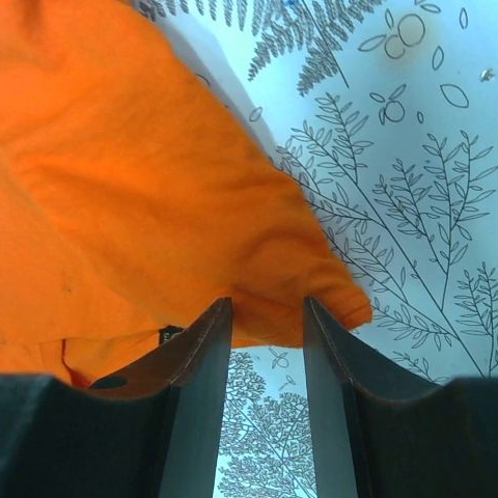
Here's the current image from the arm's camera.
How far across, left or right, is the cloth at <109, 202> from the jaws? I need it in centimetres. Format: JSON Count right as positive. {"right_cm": -6.2}
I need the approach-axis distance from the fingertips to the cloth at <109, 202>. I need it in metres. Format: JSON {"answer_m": 0.037}
